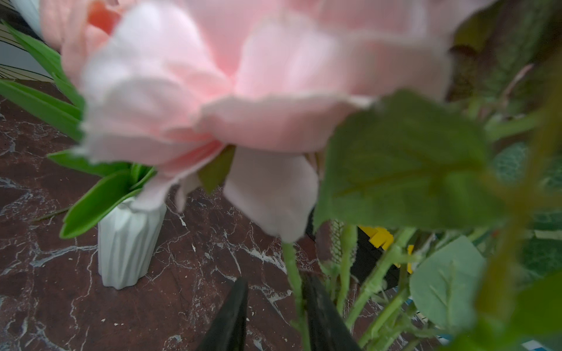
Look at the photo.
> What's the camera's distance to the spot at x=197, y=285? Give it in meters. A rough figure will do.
0.32 m from the camera.
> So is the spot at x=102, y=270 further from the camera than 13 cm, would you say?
Yes.
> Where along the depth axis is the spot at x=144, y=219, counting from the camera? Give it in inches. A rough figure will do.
I'd say 8 in.
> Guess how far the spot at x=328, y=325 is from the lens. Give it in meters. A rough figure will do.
Roughly 0.06 m.
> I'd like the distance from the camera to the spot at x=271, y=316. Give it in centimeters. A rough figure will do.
The spot at x=271, y=316 sits about 35 cm away.
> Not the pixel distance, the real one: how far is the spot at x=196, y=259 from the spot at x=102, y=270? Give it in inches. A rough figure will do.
~5 in
